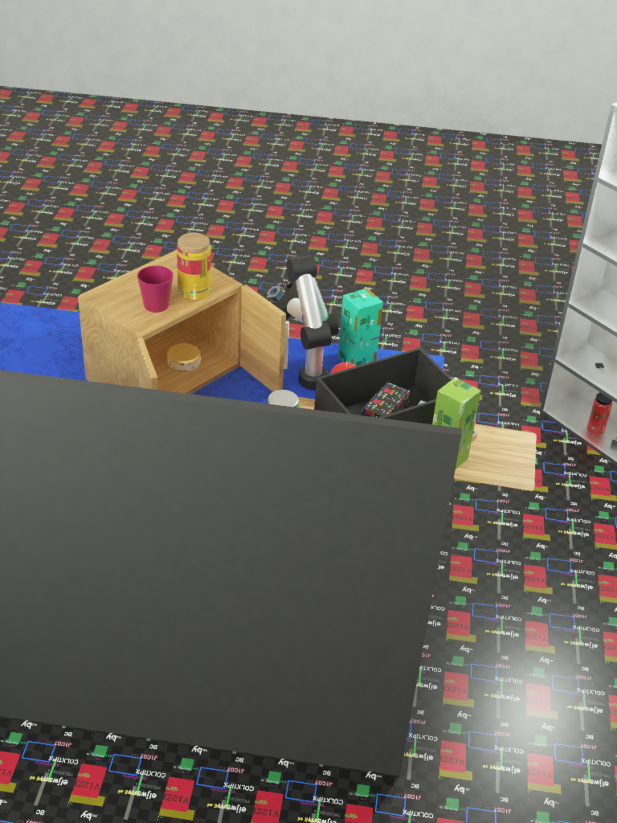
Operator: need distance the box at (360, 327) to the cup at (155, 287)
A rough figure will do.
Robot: 0.6 metres
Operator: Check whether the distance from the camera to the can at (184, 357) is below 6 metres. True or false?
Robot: true
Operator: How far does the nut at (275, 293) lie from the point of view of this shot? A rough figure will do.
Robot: 3.0 metres
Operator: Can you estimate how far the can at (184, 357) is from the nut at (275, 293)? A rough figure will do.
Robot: 0.3 metres
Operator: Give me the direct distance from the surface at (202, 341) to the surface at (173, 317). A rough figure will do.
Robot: 0.3 metres
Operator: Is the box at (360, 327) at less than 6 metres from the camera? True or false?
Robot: true
